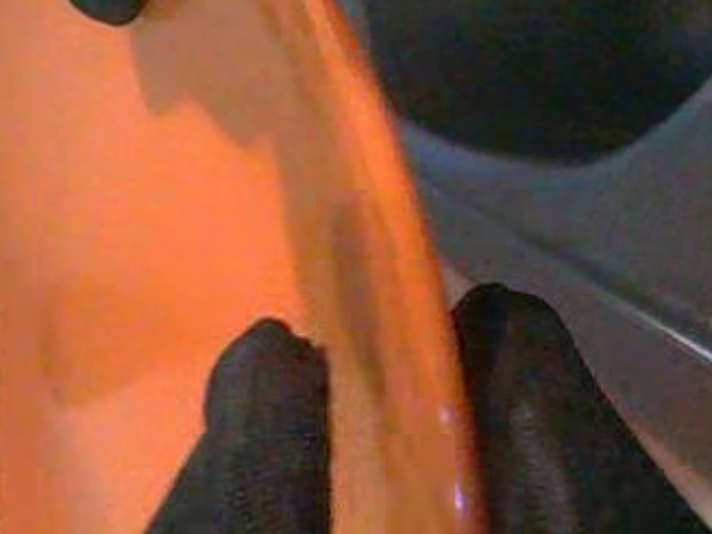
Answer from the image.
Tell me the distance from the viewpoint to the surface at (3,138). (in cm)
21.7 centimetres
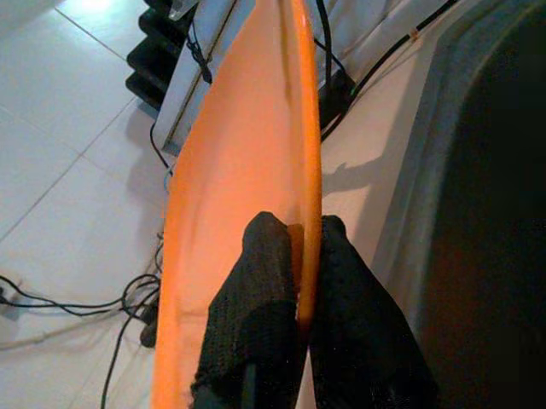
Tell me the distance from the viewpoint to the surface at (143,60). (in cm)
67.0 centimetres
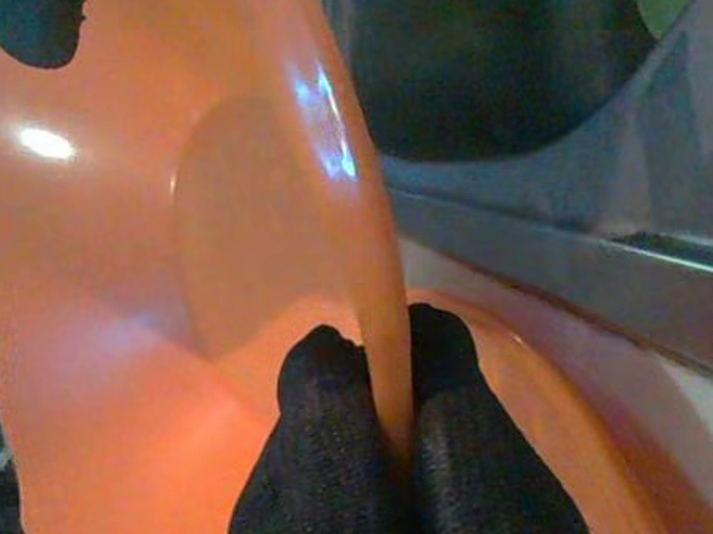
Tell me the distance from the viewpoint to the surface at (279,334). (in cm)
18.9 centimetres
